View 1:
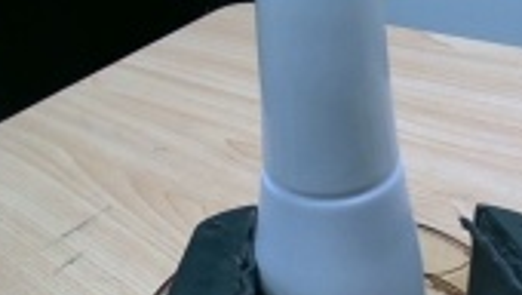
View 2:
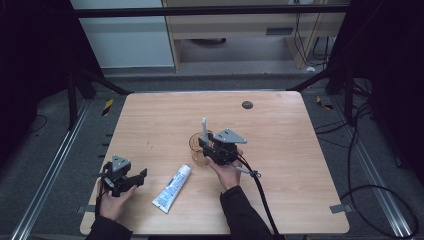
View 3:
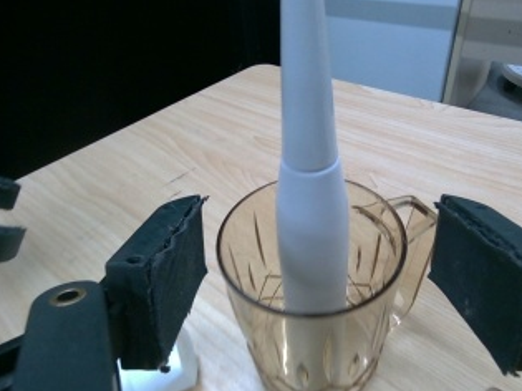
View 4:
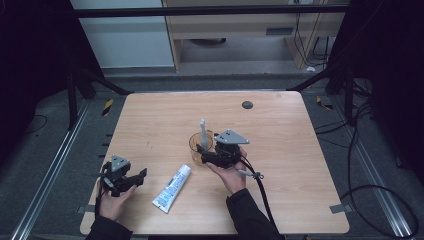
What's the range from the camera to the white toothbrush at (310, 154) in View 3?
114 mm.
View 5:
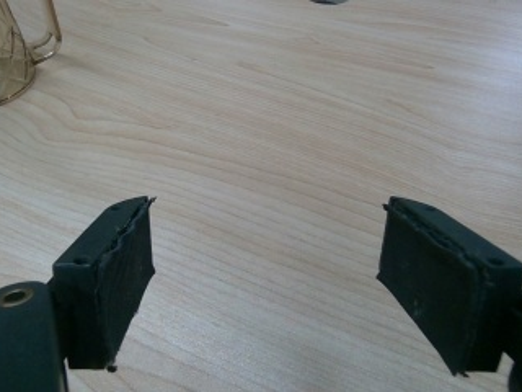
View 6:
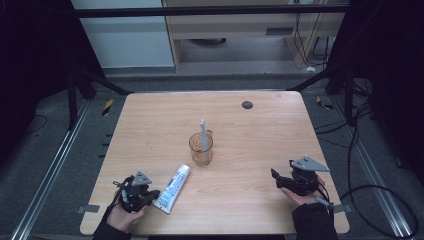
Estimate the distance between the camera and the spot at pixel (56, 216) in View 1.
349 mm.
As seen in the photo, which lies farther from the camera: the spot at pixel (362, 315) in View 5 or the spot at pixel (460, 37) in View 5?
The spot at pixel (460, 37) in View 5.
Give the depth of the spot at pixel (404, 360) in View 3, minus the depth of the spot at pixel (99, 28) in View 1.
-1205 mm.
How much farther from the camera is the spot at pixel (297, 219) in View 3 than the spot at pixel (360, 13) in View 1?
49 mm.
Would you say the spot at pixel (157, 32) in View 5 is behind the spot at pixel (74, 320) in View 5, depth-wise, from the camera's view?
Yep.
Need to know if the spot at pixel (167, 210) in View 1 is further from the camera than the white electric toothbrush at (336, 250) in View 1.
Yep.
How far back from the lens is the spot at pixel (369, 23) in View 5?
326 mm.
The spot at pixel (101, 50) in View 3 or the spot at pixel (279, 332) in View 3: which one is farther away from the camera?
The spot at pixel (101, 50) in View 3.
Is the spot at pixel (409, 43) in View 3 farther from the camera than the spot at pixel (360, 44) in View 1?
Yep.
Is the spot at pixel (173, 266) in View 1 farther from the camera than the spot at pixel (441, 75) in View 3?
Nope.
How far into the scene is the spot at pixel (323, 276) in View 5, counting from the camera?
169 mm.
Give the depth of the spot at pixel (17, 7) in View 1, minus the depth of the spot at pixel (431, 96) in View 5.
992 mm.
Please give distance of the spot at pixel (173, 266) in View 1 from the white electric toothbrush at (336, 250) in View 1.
227 mm.
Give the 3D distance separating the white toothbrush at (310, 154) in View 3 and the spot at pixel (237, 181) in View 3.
234 mm.
